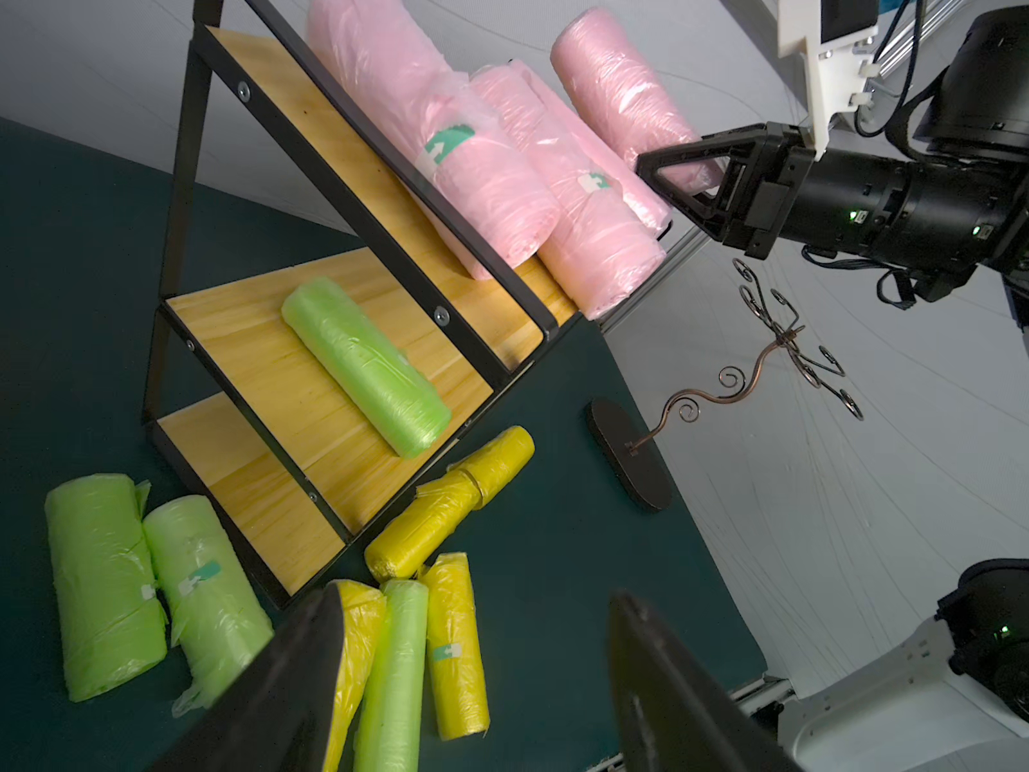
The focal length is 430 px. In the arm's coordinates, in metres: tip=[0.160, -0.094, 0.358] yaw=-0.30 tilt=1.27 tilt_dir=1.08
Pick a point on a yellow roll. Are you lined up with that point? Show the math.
Yellow roll: at (455, 663)
Where the gripper would land if lowered straight down: (226, 746)
Gap right in the picture ≈ 0.165 m
Gap up in the picture ≈ 0.058 m
Picture right, in the arm's axes = (cos(yaw), sin(yaw)) = (cos(-0.30), sin(-0.30)) = (0.955, -0.296)
Picture up, in the arm's axes = (-sin(yaw), cos(yaw)) = (0.296, 0.955)
Move = gap right × picture right + gap up × picture up = 0.165 × (0.955, -0.296) + 0.058 × (0.296, 0.955) = (0.175, 0.007) m
New position = tip + move = (0.160, -0.094) + (0.175, 0.007) = (0.335, -0.087) m
Length of the move = √(0.175² + 0.007²) = 0.175 m
Lined up (within 0.02 m)? 0.175 ≥ 0.02, so no
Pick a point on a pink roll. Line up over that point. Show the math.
Pink roll: at (610, 82)
Where the gripper would land if lowered straight down: (226, 746)
Gap right in the picture ≈ 0.070 m
Gap up in the picture ≈ 0.307 m
Picture right, in the arm's axes = (cos(yaw), sin(yaw)) = (cos(-0.30), sin(-0.30)) = (0.955, -0.296)
Picture up, in the arm's axes = (-sin(yaw), cos(yaw)) = (0.296, 0.955)
Move = gap right × picture right + gap up × picture up = 0.070 × (0.955, -0.296) + 0.307 × (0.296, 0.955) = (0.158, 0.272) m
New position = tip + move = (0.160, -0.094) + (0.158, 0.272) = (0.318, 0.178) m
Length of the move = √(0.158² + 0.272²) = 0.315 m
Already lined up (within 0.02 m)? 0.315 ≥ 0.02, so no
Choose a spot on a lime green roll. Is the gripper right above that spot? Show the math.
Lime green roll: at (365, 363)
Where the gripper would land if lowered straight down: (226, 746)
Gap right in the picture ≈ -0.007 m, ignoring height (the point only appears right of the landing spot because of the viewpoint)
Gap up in the picture ≈ 0.187 m
Picture right, in the arm's axes = (cos(yaw), sin(yaw)) = (cos(-0.30), sin(-0.30)) = (0.955, -0.296)
Picture up, in the arm's axes = (-sin(yaw), cos(yaw)) = (0.296, 0.955)
Move = gap right × picture right + gap up × picture up = -0.007 × (0.955, -0.296) + 0.187 × (0.296, 0.955) = (0.049, 0.181) m
New position = tip + move = (0.160, -0.094) + (0.049, 0.181) = (0.209, 0.087) m
Length of the move = √(0.049² + 0.181²) = 0.188 m
Lined up (within 0.02 m)? 0.188 ≥ 0.02, so no
